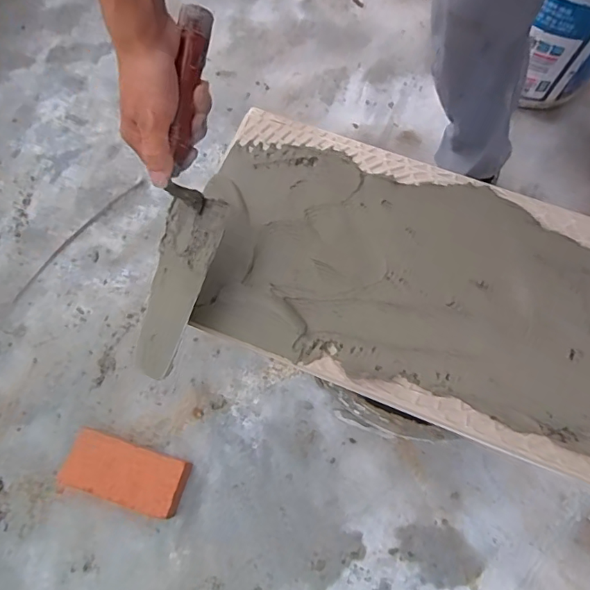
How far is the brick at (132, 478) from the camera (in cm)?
77.6
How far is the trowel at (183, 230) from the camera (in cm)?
48.8
